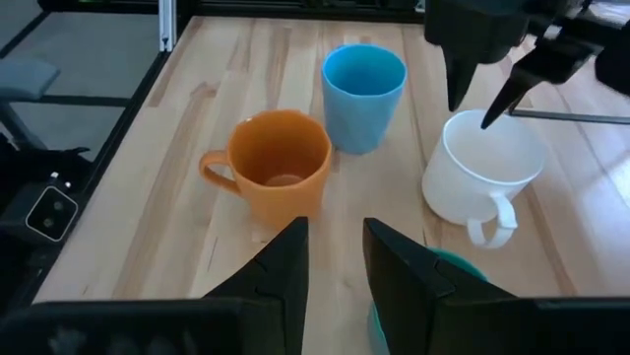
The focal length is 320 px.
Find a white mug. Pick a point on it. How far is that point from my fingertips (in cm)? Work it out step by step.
Where the fingertips would meet: at (344, 232), depth ~ 10.9 cm
White mug: at (486, 162), depth ~ 31.2 cm
Forward = object depth - fingertip depth = 31.2 - 10.9 = 20.3 cm
Right of the fingertips ~ 16.0 cm
Down from the fingertips ~ -3.4 cm
Distance = sqrt(forward**2 + right**2 + down**2) = sqrt(20.3**2 + 16.0**2 + (-3.4)**2) = 26.1 cm
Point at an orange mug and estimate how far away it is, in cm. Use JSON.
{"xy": [277, 154], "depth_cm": 31.4}
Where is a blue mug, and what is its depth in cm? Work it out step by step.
Position in the image: (364, 70)
Edges: (364, 44), (364, 153)
Size in the image = 153 - 44 = 109 px
Physical size ~ 12.1 cm
Depth = focal length * physical size / size in the image = 320 * 12.1 / 109 = 35.5 cm
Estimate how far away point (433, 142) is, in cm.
39.4
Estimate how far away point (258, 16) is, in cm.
55.7
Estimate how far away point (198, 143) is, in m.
0.392
